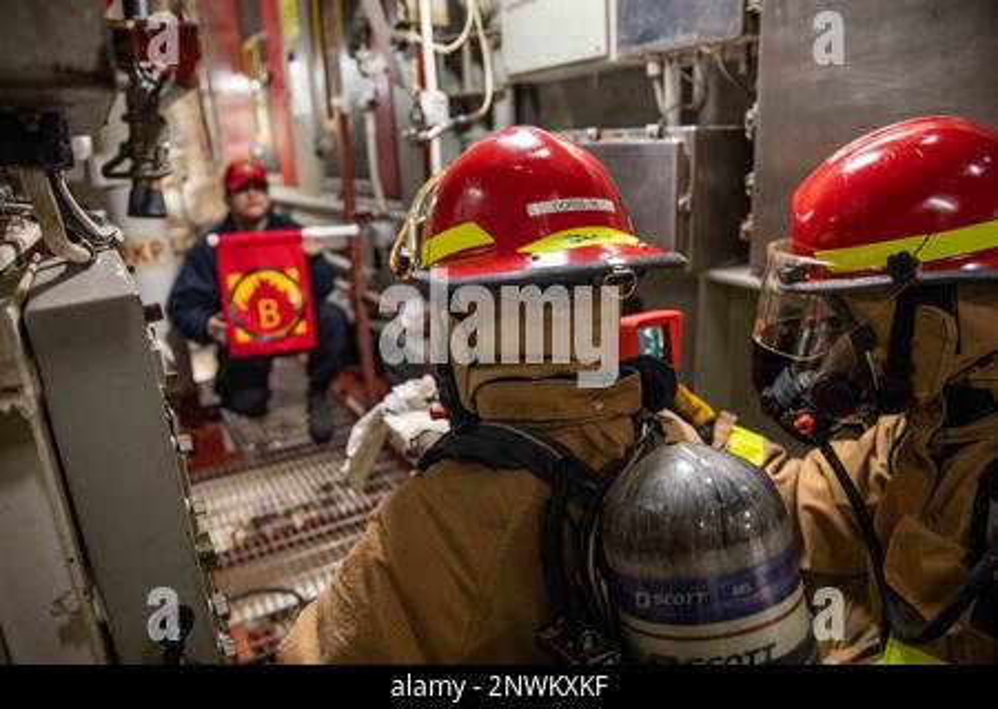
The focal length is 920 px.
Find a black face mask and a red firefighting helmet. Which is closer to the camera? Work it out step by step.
Black face mask: pixel (806, 393), depth ≈ 129.1 cm
Red firefighting helmet: pixel (522, 218), depth ≈ 110.5 cm
Depths: 110.5 < 129.1
Answer: red firefighting helmet
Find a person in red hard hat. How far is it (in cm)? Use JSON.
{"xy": [475, 504], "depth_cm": 100.0}
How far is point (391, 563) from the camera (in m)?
0.99
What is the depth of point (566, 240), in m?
1.09
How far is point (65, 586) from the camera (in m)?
0.83
